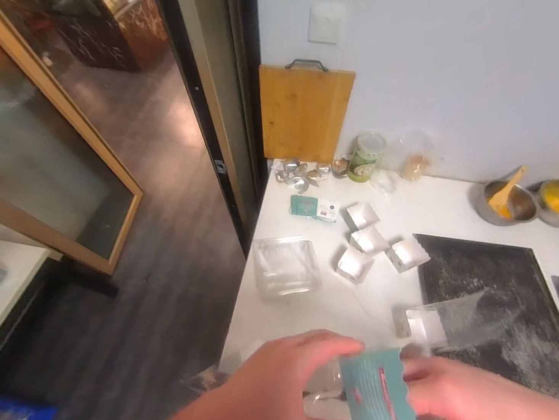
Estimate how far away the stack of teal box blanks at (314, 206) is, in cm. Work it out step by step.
Edges: (290, 203), (338, 213)
Actual size ~ 19.7 cm
Size in the image = sqrt((338 - 290)**2 + (213 - 203)**2) = 49 px
Focal length ~ 250 px
Depth = focal length * actual size / size in the image = 250 * 19.7 / 49 = 100.5 cm
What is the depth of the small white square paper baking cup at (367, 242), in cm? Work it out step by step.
Edges: (358, 230), (378, 253)
Actual size ~ 10.9 cm
Size in the image = sqrt((378 - 358)**2 + (253 - 230)**2) = 30 px
Depth = focal length * actual size / size in the image = 250 * 10.9 / 30 = 90.8 cm
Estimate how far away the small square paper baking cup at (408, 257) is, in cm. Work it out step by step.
Edges: (392, 264), (423, 248)
Actual size ~ 12.5 cm
Size in the image = sqrt((423 - 392)**2 + (264 - 248)**2) = 35 px
Depth = focal length * actual size / size in the image = 250 * 12.5 / 35 = 89.3 cm
